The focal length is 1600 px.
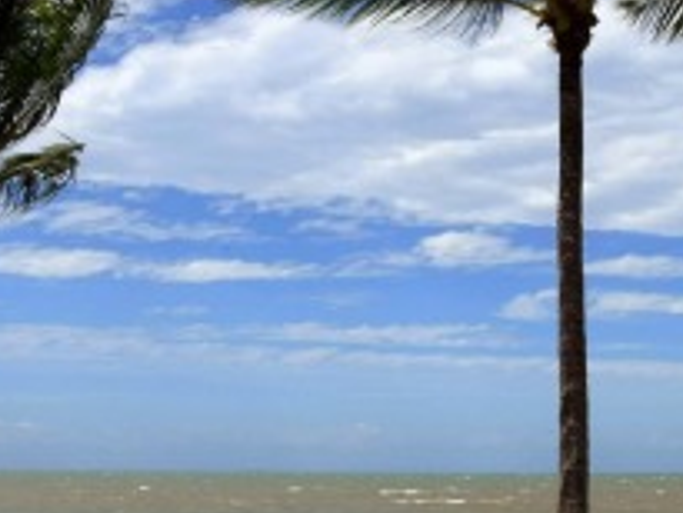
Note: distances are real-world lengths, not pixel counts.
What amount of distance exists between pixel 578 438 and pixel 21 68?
6.01 meters

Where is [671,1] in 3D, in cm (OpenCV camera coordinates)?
(230, -178, 1100)

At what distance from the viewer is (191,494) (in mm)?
80639

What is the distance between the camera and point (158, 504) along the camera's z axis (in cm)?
6642

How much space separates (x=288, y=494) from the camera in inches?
3157

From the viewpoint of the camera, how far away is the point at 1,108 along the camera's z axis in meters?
13.4

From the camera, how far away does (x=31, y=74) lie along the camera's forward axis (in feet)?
44.1

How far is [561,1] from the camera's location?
414 inches

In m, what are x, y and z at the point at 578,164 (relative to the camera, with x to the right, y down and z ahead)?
(1.55, -0.60, 10.40)

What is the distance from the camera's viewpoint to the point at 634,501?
69033 millimetres

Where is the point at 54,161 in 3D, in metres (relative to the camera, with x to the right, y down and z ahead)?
(-2.48, -0.84, 14.35)

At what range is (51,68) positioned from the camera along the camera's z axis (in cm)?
1370

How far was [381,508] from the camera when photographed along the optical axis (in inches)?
2439
